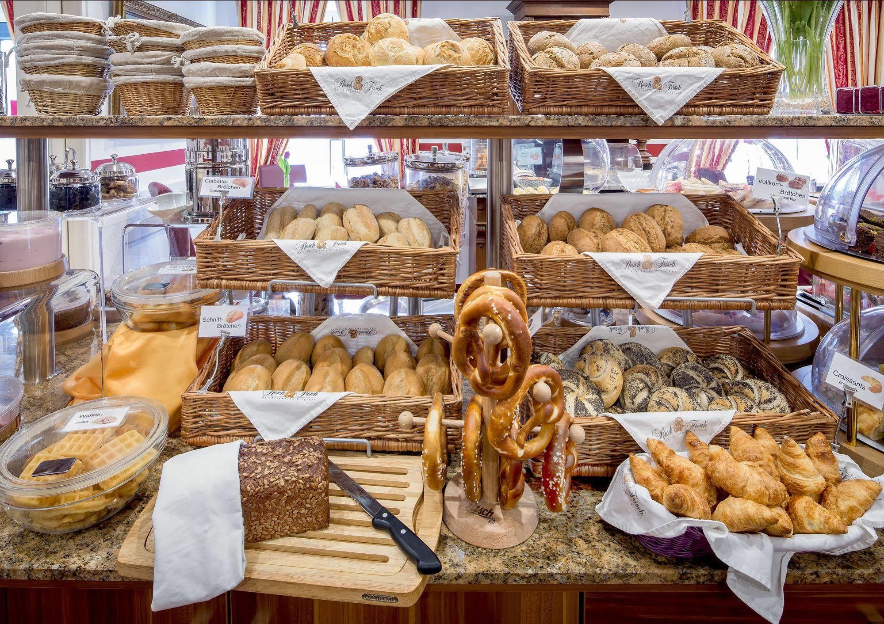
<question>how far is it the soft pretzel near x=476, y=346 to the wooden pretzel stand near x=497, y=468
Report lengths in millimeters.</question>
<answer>about 232 millimeters</answer>
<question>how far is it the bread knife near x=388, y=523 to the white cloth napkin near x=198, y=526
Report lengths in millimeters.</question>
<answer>about 282 millimeters</answer>
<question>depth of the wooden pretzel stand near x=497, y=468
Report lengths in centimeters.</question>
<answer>about 140.9 centimeters</answer>
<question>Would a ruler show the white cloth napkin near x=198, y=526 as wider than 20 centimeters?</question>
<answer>no</answer>
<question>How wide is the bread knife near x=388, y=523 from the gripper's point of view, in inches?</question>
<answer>about 1.2 inches</answer>
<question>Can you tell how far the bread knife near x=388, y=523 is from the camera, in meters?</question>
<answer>about 1.357 meters</answer>
